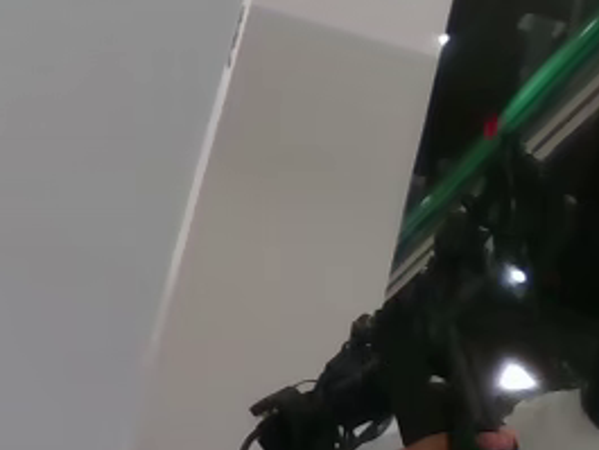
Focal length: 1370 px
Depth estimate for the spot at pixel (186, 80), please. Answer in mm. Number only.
875
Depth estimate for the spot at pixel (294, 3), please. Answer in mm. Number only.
2022
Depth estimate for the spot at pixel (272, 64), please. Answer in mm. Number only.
1985
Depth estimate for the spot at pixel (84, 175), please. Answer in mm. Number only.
842
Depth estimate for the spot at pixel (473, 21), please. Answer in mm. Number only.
4953
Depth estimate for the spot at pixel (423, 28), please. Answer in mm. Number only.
2049
